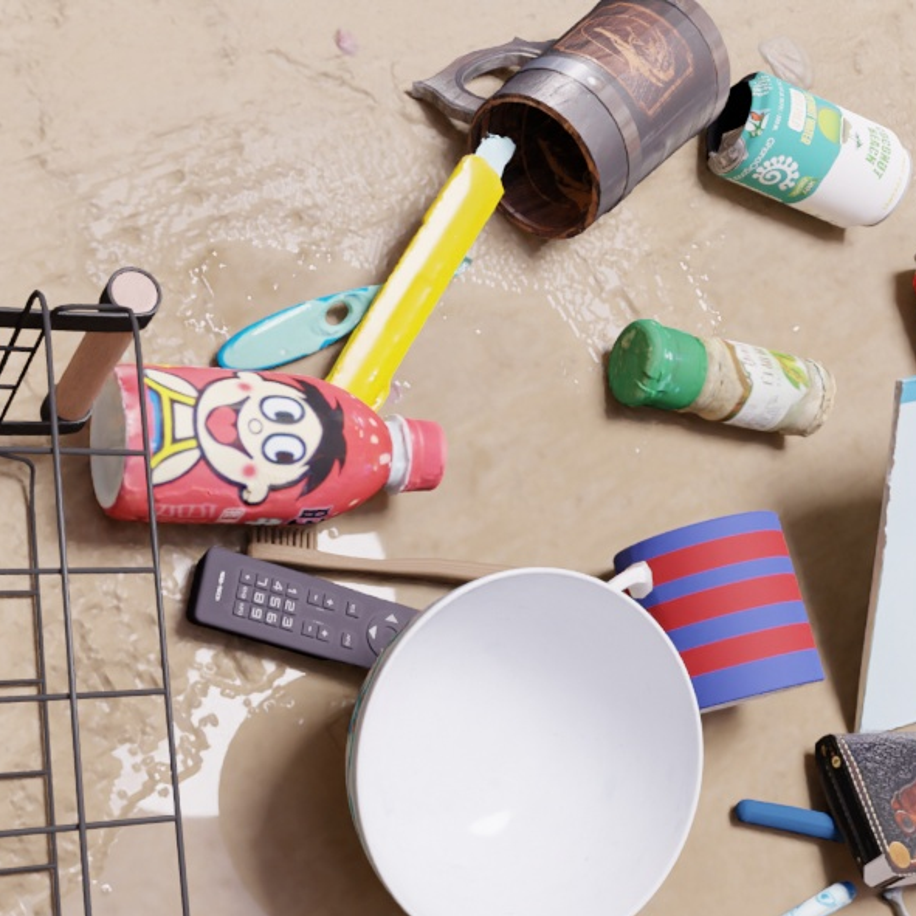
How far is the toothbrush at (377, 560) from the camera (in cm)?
60.5
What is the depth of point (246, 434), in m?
0.531
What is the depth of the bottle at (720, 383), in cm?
68.6
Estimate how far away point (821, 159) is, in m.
0.719
